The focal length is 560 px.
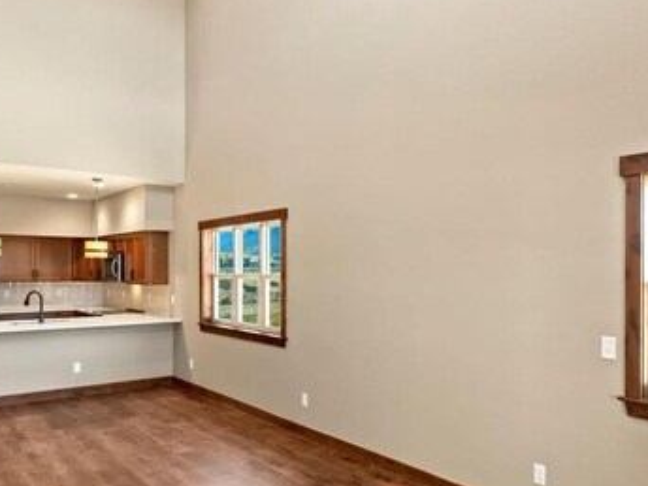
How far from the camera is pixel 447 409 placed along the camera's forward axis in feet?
12.5

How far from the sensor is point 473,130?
3.76 metres

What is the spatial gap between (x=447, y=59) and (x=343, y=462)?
316cm

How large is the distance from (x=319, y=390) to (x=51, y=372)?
11.9 ft

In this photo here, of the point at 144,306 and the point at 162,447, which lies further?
the point at 144,306

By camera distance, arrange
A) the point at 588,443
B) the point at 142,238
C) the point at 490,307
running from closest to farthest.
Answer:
the point at 588,443
the point at 490,307
the point at 142,238

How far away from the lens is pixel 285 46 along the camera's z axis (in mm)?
5652

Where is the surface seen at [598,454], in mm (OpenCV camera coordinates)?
(1516, 1175, 2956)

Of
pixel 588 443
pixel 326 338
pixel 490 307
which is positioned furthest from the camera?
pixel 326 338

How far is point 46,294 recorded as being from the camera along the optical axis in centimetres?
943

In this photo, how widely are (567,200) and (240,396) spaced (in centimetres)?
418

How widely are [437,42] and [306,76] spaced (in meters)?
1.60

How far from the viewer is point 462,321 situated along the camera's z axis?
372cm

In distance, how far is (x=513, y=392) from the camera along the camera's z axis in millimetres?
3379

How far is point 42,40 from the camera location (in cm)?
650

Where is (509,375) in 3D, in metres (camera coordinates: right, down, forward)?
(1.16, 0.84, 3.41)

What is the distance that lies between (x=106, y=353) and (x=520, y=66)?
5.88m

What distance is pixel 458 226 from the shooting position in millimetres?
3794

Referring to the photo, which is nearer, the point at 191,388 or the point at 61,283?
the point at 191,388

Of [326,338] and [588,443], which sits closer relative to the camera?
[588,443]

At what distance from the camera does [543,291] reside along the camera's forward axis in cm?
328

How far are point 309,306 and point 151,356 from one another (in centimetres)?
324

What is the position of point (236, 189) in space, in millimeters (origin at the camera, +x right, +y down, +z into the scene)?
(-967, -572, 6279)
